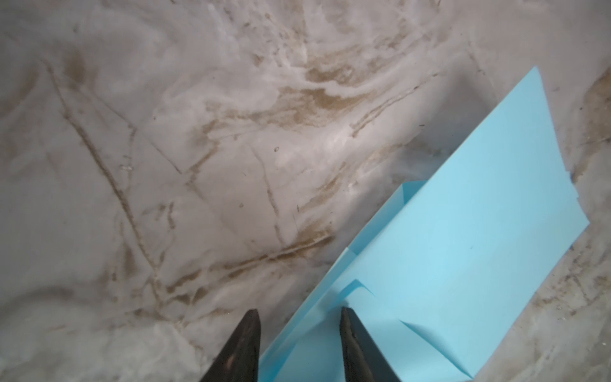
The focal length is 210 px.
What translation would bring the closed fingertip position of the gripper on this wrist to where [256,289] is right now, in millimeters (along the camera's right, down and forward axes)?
(-20, -12, 6)

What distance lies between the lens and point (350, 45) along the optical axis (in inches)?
4.06

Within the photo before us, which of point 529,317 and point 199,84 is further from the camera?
point 529,317

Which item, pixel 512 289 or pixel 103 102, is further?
pixel 512 289

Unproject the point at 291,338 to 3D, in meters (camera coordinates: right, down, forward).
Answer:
(-0.004, 0.057, 0.096)

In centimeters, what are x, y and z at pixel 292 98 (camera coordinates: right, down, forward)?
(-0.4, -4.5, 10.1)

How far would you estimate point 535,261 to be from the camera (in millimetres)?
113

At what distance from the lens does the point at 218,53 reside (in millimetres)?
96

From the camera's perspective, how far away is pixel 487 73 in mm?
112

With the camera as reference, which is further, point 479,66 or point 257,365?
point 479,66

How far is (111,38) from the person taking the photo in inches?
3.61

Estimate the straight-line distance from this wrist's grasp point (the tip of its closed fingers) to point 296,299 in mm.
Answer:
11

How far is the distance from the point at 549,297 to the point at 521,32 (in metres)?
0.14

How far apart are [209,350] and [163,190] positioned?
0.233 ft

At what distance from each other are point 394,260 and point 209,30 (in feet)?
0.42

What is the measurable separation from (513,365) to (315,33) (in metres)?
0.19

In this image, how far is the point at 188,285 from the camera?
9.7cm

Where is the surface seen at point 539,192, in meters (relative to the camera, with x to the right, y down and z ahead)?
(0.121, -0.004, 0.108)

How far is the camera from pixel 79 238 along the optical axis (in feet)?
0.30

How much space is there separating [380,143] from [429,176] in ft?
0.10

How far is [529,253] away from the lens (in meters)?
0.11

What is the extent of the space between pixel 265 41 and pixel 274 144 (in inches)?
1.73

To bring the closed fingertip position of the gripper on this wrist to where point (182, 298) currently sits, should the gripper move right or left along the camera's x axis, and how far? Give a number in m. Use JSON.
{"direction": "left", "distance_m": 0.053}

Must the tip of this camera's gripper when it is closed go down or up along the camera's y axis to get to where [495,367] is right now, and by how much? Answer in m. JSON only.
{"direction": "down", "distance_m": 0.033}

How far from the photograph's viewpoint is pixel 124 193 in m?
0.09
